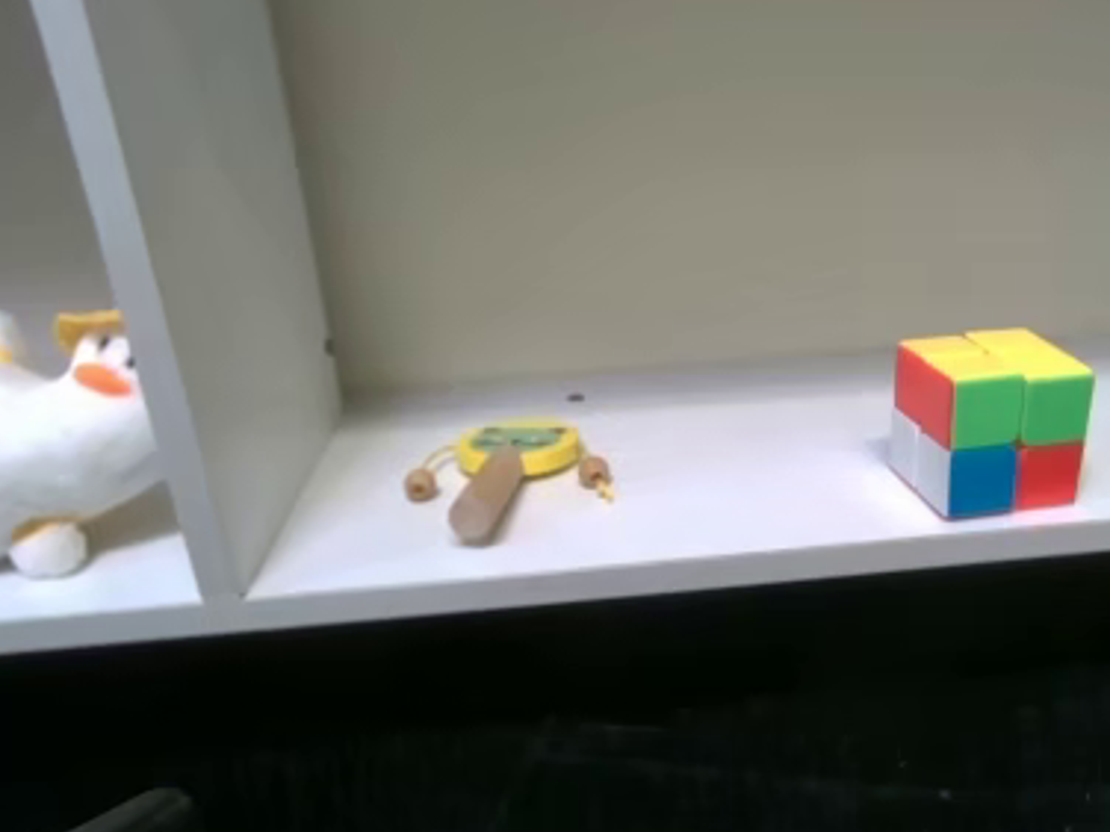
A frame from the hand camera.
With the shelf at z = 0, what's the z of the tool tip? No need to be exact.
Approx. 85 millimetres.
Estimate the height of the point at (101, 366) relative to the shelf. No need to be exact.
Approx. 63 millimetres.
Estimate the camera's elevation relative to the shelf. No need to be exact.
Approx. 157 millimetres.
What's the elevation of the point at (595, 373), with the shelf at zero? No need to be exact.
Approx. 0 millimetres.
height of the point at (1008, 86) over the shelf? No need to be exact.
Approx. 124 millimetres.
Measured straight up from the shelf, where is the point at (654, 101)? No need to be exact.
Approx. 125 millimetres.
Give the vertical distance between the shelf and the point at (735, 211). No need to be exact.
Approx. 75 millimetres.
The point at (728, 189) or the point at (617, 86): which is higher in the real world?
The point at (617, 86).
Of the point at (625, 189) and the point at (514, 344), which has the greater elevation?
The point at (625, 189).
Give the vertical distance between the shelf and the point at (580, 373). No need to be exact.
Approx. 0 millimetres.
